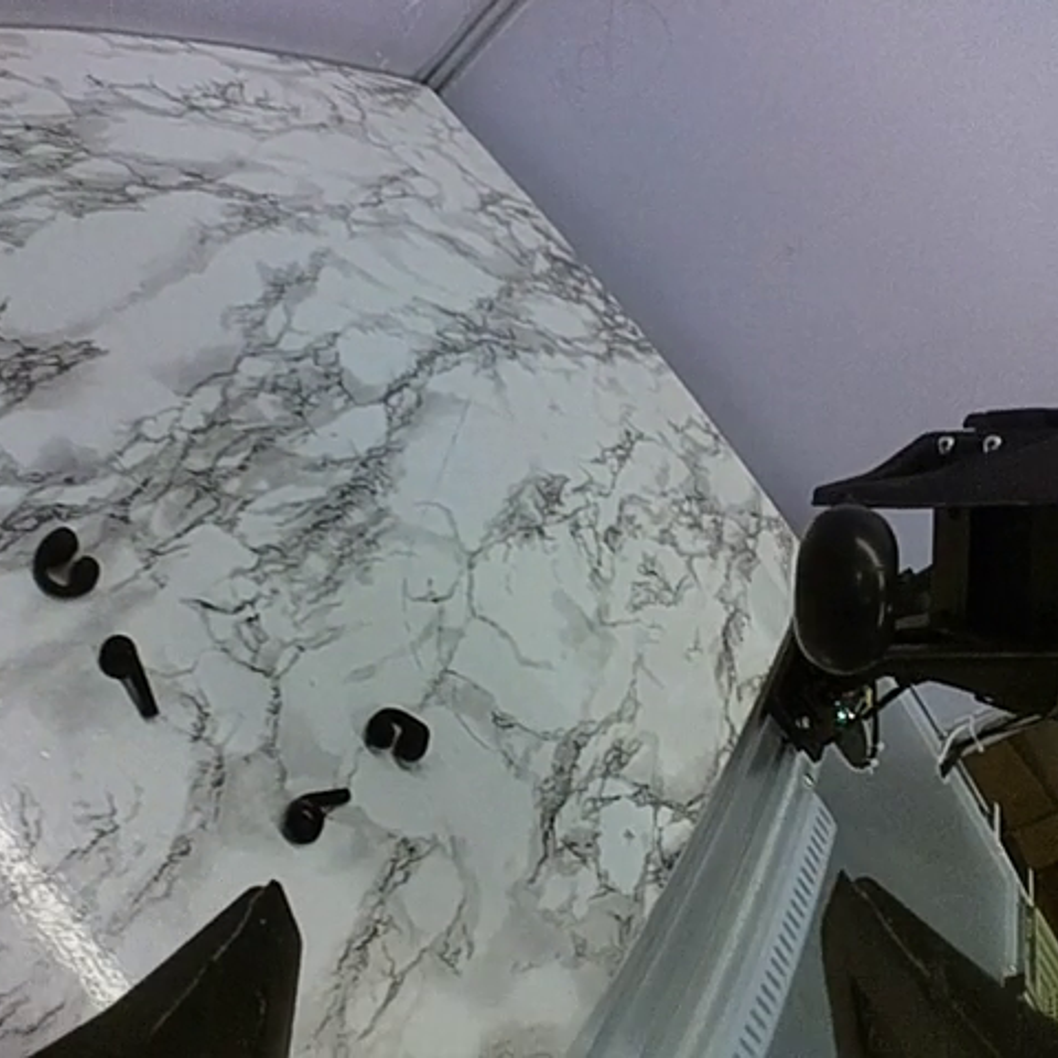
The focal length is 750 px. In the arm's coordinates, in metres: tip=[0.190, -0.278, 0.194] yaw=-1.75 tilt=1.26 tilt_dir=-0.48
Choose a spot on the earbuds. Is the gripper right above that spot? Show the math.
Earbuds: at (128, 673)
Going straight down, the gripper lands at: (189, 983)
Gap right in the image ≈ -0.048 m
Gap up in the image ≈ 0.101 m
Image right, in the arm's axes = (cos(yaw), sin(yaw)) = (cos(-1.75), sin(-1.75)) = (-0.178, -0.984)
Image up, in the arm's axes = (-sin(yaw), cos(yaw)) = (0.984, -0.178)
Move = gap right · image right + gap up · image up = -0.048 · (-0.178, -0.984) + 0.101 · (0.984, -0.178) = (0.108, 0.029) m
Goal = tip + move = (0.190, -0.278) + (0.108, 0.029) = (0.298, -0.249) m
Length of the move = √(0.108² + 0.029²) = 0.112 m
Lined up (within 0.02 m)? 0.112 ≥ 0.02, so no
